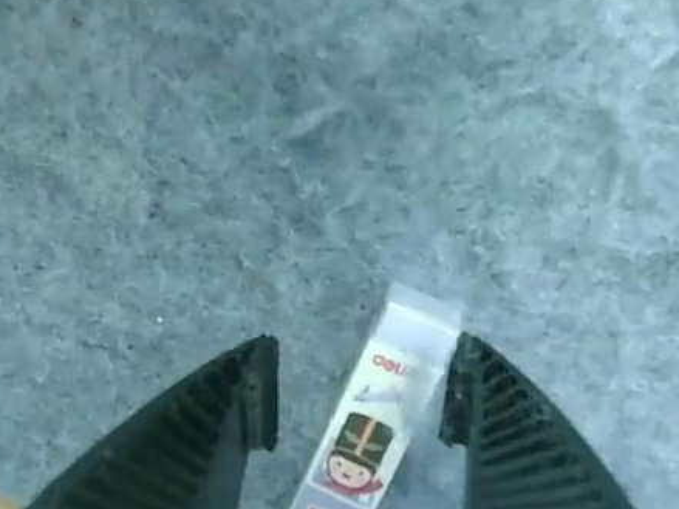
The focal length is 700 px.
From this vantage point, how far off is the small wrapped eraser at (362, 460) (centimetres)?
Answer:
14.2
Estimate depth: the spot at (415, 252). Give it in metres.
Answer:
0.147
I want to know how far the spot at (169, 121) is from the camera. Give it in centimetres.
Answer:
15.0
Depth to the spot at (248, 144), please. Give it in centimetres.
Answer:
14.8
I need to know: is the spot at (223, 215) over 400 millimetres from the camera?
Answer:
no
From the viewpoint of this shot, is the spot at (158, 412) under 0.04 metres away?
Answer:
no
